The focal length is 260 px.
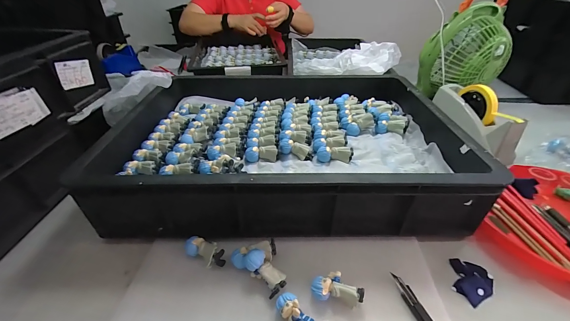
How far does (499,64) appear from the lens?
0.667m

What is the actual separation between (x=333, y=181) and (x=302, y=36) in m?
1.001

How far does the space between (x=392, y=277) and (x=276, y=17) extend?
966 millimetres

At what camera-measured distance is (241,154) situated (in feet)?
1.521

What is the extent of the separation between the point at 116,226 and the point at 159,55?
58.58 inches

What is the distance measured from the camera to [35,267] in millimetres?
373

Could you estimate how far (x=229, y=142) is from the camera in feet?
1.558

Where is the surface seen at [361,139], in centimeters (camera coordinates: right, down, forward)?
(15.4, -4.1, 51.3)

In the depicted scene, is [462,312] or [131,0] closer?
[462,312]

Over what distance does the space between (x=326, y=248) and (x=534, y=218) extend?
0.347 meters

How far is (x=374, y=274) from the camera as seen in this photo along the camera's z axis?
0.351 meters

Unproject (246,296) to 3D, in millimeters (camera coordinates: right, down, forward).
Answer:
(-50, 177, 332)

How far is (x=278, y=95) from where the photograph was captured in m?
0.644

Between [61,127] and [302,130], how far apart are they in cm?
43.2

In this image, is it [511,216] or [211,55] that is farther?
[211,55]

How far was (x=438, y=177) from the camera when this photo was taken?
1.105ft

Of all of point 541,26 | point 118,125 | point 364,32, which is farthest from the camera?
point 364,32

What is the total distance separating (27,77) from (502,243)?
752 mm

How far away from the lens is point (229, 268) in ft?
1.183

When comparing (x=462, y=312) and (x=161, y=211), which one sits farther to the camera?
(x=161, y=211)

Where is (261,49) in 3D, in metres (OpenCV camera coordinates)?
(-0.099, -0.466, 1.074)

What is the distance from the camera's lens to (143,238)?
0.411 meters

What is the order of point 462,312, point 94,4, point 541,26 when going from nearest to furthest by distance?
point 462,312, point 541,26, point 94,4
